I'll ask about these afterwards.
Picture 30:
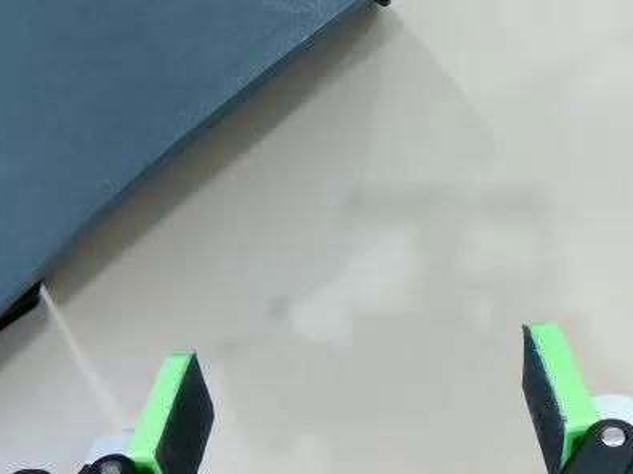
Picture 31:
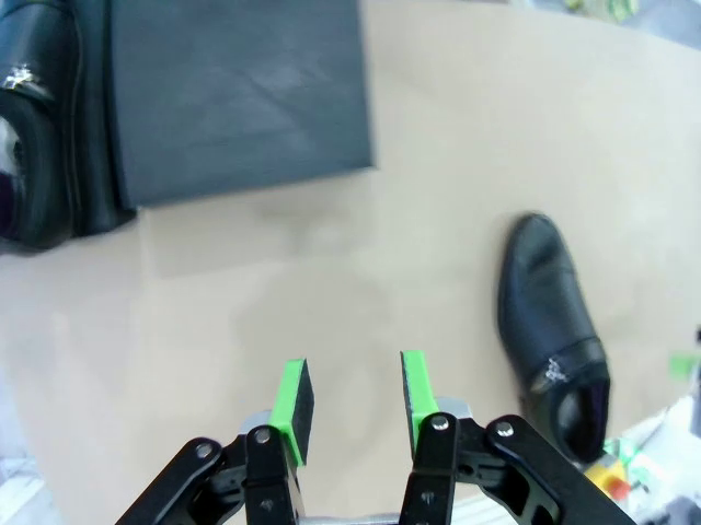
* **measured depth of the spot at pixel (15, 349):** 33.4 cm.
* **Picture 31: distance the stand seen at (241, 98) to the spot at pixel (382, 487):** 41.1 cm.
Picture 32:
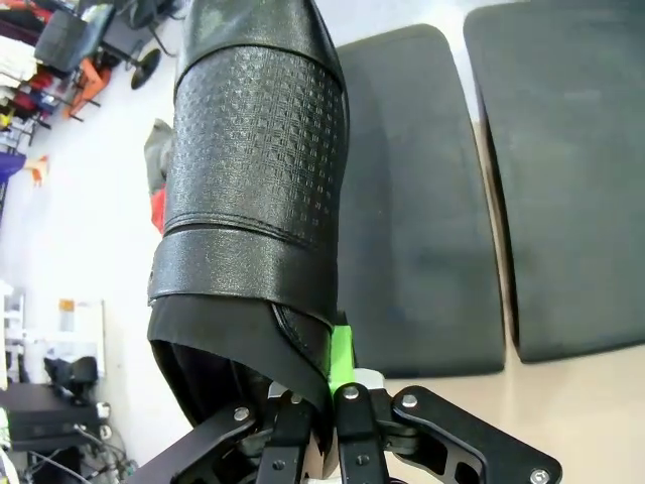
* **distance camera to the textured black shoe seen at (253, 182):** 11.0 cm.
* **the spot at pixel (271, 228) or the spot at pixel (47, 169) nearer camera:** The spot at pixel (271, 228).
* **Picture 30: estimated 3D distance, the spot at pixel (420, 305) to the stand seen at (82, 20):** 17.8 cm.
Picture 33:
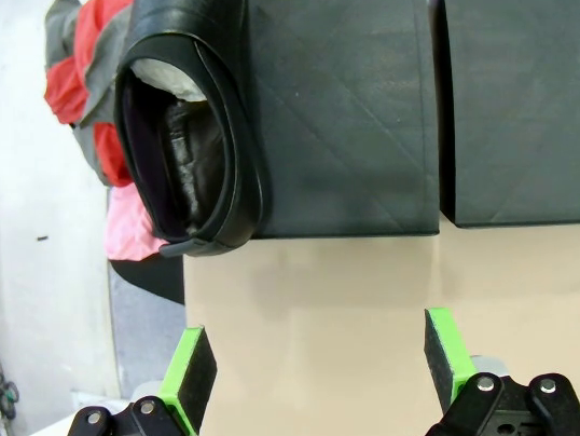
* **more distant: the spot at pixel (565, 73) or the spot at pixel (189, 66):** The spot at pixel (565, 73).
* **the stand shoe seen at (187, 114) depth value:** 25.3 cm.
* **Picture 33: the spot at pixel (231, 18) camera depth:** 22.5 cm.
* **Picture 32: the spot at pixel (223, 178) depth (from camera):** 10.9 cm.
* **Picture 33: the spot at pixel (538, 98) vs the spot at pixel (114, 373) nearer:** The spot at pixel (538, 98).
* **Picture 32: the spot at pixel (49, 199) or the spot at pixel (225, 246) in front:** The spot at pixel (225, 246).
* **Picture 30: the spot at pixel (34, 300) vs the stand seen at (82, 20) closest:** The stand seen at (82, 20).
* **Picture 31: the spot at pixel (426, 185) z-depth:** 38.9 cm.
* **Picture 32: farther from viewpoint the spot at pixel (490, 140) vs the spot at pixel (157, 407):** The spot at pixel (157, 407).
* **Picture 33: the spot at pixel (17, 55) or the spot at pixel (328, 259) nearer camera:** The spot at pixel (328, 259).
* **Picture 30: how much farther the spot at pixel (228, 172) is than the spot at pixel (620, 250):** 3.9 cm.
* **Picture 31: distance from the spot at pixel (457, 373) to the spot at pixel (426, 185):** 19.8 cm.
